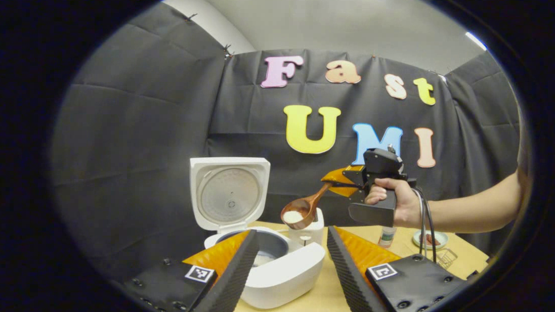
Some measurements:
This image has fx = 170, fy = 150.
<question>Quick check: how far is the open rice cooker near (x=273, y=267) from the toaster near (x=308, y=230)?</question>
<answer>11.1 inches</answer>
<question>Which object has the greater depth, the toaster near (x=308, y=230) or the open rice cooker near (x=273, y=267)?</question>
<answer>the toaster</answer>
<question>What distance separates the raised lid near (x=229, y=191) from the camera?</question>
<answer>18.3 inches</answer>
